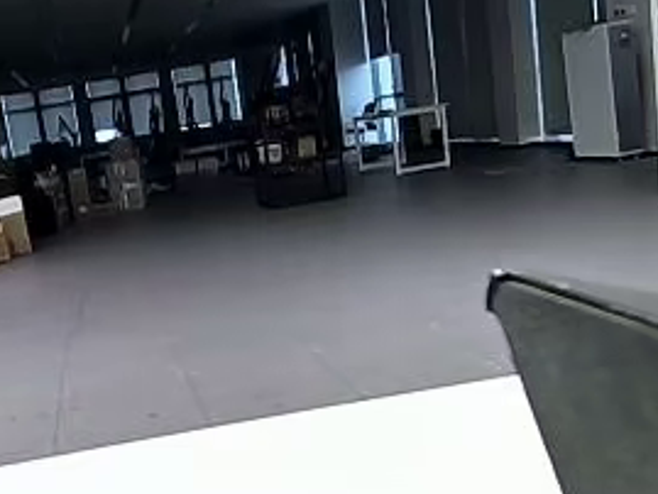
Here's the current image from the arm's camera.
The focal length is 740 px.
Q1. How much distance separates the camera from the point at (563, 309), in millimetres? Roughly is fine. Answer in JSON.
A1. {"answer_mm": 85}

Q2. Find the distance between the point at (639, 372) and the point at (375, 446). Report lengths in millimetres. Roughly is fine. Answer in JSON.
A2. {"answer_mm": 385}

Q3. Which one is deeper in the image, the point at (375, 446) or the point at (561, 380)? Answer in JSON.
A3. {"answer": "point at (375, 446)"}

Q4. Estimate how far the point at (558, 292) lies from the point at (561, 380) in the physical scene. Report lengths in millimetres. Roughly is fine. Answer in JSON.
A4. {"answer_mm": 10}

